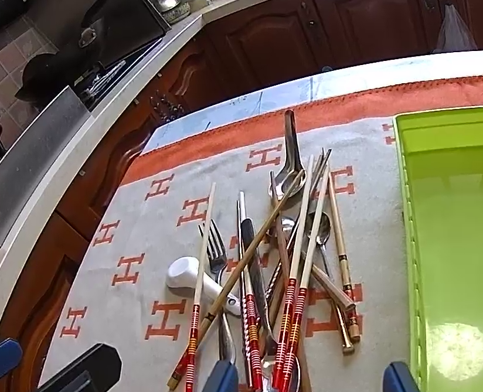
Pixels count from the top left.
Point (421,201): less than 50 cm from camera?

yep

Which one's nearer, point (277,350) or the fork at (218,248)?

point (277,350)

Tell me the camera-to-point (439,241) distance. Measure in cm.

26.0 cm

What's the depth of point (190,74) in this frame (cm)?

102.1 cm

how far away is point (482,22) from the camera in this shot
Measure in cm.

83.2 cm

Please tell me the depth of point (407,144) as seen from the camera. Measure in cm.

34.3 cm

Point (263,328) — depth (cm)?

27.5 cm

